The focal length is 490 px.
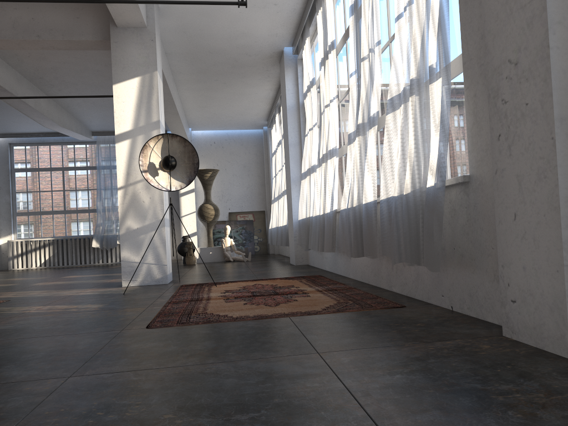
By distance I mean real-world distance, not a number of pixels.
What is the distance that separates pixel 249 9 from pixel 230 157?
8466mm

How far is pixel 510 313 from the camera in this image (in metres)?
2.38

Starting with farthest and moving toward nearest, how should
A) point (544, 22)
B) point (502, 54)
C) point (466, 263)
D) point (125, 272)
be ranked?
point (125, 272), point (466, 263), point (502, 54), point (544, 22)

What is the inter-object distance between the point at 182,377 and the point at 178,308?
7.05 feet

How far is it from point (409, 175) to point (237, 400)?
2.12m

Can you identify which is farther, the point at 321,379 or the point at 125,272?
the point at 125,272

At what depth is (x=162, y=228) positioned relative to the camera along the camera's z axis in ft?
21.6

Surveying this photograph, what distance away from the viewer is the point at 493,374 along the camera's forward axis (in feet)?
6.03

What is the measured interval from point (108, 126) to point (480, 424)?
47.8ft

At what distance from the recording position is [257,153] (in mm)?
15759

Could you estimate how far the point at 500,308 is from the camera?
2.70 meters

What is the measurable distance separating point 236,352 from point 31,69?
9.15 meters

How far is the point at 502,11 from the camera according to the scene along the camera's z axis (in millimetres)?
2315

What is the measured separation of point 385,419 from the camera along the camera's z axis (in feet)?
4.78

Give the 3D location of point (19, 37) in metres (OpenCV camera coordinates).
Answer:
(-3.80, -2.47, 6.53)

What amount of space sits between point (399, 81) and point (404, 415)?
9.71ft

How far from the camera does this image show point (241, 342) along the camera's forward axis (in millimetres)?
2640

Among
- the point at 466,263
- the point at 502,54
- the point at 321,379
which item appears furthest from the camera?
the point at 466,263

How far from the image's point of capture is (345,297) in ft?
13.6

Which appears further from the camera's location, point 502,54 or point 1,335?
point 1,335

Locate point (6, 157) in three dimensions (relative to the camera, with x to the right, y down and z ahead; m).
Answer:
(-8.85, -1.97, 14.56)

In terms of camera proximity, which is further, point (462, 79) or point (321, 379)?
point (462, 79)

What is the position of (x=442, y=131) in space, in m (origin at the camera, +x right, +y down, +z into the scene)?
(0.85, -0.57, 3.02)
